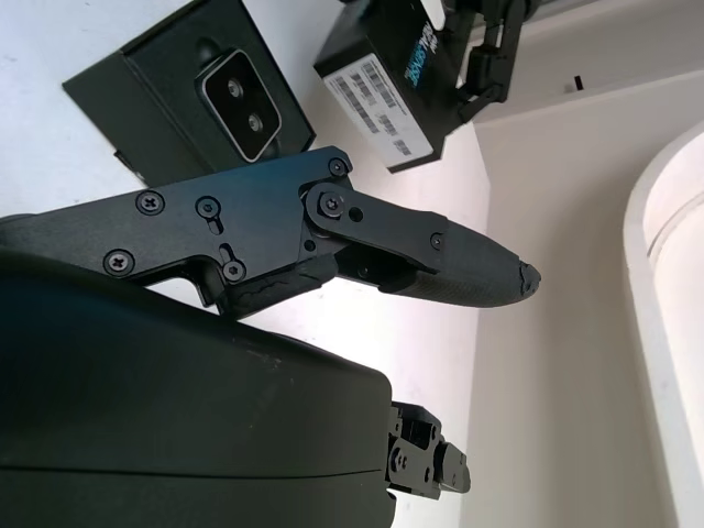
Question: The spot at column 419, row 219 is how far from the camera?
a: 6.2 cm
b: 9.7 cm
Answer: b

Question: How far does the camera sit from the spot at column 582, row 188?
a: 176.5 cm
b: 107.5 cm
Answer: b

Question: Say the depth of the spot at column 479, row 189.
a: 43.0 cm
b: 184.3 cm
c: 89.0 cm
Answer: c

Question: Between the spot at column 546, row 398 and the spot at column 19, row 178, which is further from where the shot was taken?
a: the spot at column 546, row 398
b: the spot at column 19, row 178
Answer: a

